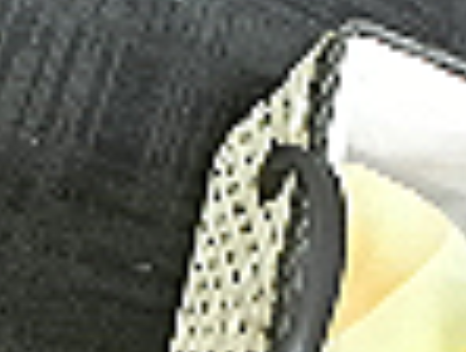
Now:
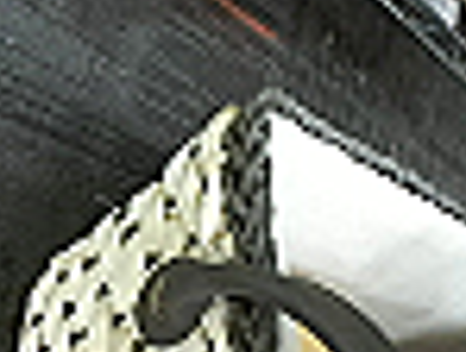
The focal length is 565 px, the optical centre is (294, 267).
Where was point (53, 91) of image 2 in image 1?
out of view
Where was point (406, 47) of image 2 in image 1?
out of view
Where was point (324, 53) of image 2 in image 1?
out of view
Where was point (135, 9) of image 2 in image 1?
out of view
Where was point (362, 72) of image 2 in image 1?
out of view
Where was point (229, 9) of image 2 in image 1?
out of view
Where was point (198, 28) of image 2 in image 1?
out of view
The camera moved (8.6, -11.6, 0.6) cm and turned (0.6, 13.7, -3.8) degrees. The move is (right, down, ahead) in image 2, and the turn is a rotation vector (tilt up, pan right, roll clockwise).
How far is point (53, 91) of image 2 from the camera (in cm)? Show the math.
In image 1: out of view, so can't triangulate
Estimated depth: about 45.6 cm
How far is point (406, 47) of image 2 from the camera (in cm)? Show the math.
In image 1: out of view, so can't triangulate
Estimated depth: about 77.3 cm
